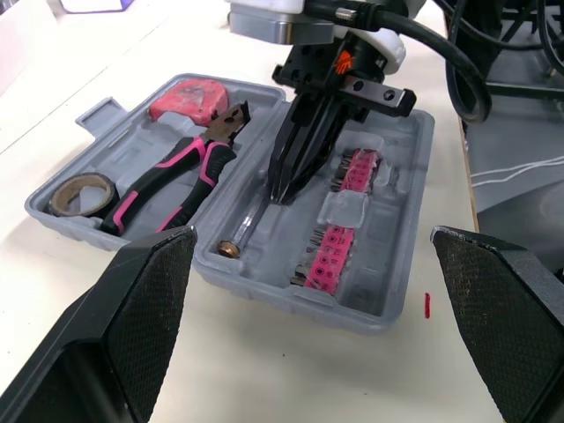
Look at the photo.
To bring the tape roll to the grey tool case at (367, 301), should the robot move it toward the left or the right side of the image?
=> right
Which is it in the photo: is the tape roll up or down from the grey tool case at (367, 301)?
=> up
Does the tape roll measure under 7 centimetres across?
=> yes
